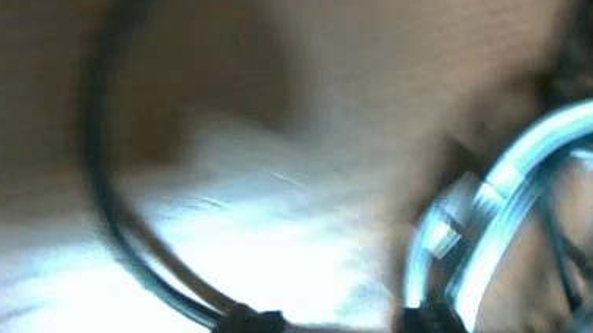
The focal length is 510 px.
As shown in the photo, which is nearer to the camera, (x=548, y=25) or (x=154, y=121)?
(x=154, y=121)

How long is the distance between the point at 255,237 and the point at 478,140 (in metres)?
0.072

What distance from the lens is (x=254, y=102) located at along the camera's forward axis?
128 mm

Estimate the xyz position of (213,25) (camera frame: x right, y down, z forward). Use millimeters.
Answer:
(-19, -33, 121)

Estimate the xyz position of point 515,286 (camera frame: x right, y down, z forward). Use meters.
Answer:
(0.072, 0.040, 0.164)

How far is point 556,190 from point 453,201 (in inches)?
1.45

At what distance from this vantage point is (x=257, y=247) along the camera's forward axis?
13.8 cm

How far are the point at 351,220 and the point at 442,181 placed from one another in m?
0.030

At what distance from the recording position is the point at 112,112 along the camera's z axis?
4.72 inches

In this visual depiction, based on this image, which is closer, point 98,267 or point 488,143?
point 98,267

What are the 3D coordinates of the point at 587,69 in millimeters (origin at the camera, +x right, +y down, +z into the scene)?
(93, -31, 154)

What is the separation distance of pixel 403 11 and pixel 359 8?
0.013 meters

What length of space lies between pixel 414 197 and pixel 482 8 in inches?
2.25

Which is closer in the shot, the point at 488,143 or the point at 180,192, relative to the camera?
the point at 180,192

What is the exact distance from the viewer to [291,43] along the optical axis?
0.127m

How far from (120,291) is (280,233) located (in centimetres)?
4.2

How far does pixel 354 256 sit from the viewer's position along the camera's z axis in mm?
147

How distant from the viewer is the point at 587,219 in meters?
0.166

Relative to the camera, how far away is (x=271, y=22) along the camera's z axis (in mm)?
124

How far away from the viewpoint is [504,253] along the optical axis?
0.159 meters

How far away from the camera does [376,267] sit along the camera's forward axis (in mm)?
150
